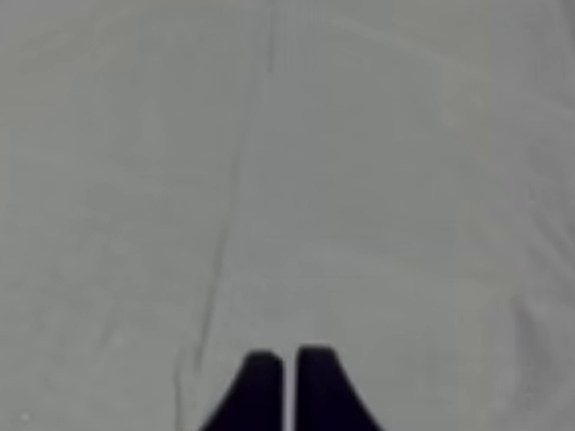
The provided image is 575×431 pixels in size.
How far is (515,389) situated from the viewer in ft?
1.041

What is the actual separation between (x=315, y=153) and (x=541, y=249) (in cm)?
12.5

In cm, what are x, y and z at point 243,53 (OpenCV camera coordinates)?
(-2.5, -9.1, 43.2)

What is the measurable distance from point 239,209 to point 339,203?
4.9 centimetres

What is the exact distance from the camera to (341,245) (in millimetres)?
351

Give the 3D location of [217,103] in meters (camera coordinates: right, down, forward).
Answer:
(-0.036, -0.058, 0.400)

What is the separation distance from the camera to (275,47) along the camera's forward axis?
44.3 centimetres

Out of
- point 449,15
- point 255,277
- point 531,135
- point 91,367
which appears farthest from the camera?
point 449,15

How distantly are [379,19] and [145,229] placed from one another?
238mm

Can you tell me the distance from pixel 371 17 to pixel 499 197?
158 millimetres

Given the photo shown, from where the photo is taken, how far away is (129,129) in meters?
0.372

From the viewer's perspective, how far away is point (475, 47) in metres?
0.496

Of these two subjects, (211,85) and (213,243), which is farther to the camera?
(211,85)

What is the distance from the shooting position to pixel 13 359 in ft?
0.909

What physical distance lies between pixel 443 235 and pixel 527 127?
0.122m

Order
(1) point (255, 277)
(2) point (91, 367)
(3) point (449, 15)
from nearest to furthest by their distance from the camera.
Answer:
(2) point (91, 367), (1) point (255, 277), (3) point (449, 15)

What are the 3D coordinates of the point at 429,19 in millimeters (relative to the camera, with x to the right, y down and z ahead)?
(95, -132, 507)

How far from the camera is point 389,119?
16.62 inches

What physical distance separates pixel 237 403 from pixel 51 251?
0.804 ft

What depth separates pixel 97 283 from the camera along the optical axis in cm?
30.9

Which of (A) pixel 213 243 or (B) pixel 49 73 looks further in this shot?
(B) pixel 49 73

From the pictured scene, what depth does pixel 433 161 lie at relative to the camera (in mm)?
407

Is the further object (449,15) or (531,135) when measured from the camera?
(449,15)
